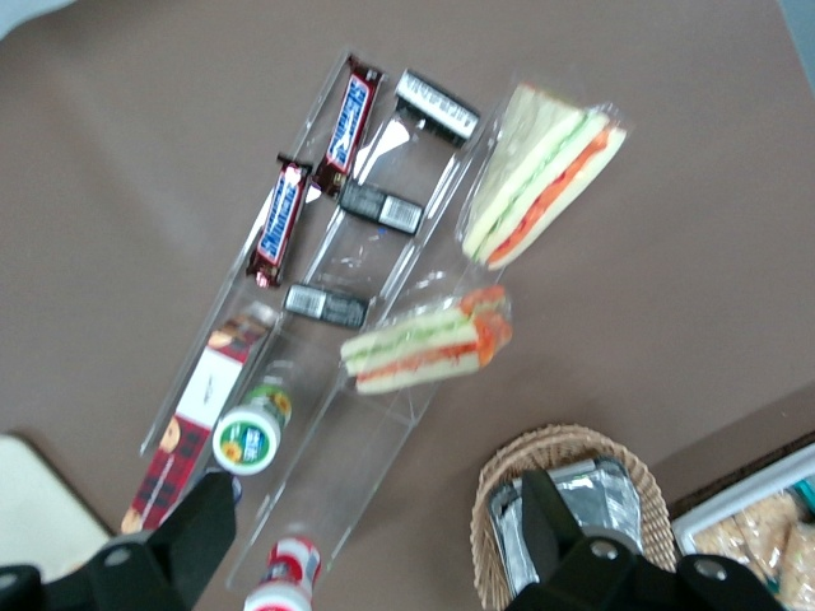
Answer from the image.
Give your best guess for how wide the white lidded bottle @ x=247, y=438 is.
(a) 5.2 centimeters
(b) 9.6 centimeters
a
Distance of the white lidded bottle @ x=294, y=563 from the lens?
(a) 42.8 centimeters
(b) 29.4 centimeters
a
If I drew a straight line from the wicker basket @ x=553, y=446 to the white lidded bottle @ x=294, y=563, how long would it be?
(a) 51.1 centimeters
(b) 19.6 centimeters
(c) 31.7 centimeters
c
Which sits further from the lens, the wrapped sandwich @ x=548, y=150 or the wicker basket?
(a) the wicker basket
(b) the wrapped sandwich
a
